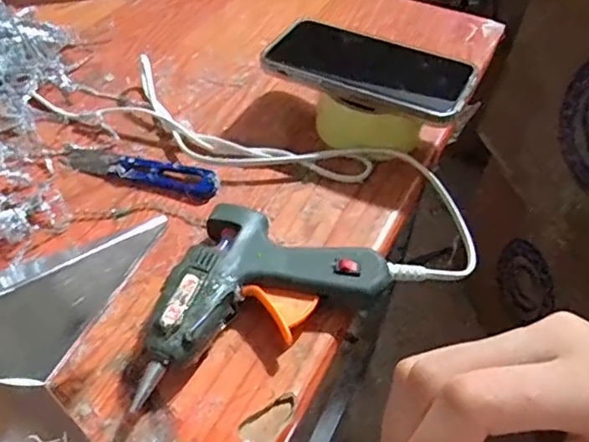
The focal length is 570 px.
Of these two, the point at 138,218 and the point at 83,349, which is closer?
the point at 83,349

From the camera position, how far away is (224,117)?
454 mm

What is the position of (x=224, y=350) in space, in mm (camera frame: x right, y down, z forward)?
(-39, 72, 314)

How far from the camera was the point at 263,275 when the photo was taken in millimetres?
321

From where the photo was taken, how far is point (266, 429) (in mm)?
285

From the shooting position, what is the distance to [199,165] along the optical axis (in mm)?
410

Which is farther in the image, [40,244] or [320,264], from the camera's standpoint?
[40,244]

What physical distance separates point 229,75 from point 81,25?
0.147 m

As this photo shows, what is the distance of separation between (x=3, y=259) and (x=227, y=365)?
0.160 meters

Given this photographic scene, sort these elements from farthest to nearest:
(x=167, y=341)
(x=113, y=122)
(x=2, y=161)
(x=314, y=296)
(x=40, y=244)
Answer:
(x=113, y=122)
(x=2, y=161)
(x=40, y=244)
(x=314, y=296)
(x=167, y=341)

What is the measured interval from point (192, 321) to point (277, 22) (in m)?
0.374

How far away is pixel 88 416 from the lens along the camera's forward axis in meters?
0.282

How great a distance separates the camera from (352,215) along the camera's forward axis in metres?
0.390

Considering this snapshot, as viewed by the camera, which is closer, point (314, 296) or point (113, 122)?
point (314, 296)

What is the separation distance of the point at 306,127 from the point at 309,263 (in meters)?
0.152

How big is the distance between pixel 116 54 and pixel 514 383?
1.496 ft

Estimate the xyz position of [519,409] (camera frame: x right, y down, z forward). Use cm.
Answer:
(5.8, 4.9, 14.6)

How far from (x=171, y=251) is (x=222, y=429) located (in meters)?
0.124

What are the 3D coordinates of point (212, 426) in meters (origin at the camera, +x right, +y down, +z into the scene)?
(-0.041, 0.103, 0.283)

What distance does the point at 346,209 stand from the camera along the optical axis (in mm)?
392

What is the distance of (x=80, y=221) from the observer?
1.228 feet

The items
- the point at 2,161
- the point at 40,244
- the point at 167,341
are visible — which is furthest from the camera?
the point at 2,161

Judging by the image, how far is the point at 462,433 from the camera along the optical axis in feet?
0.481
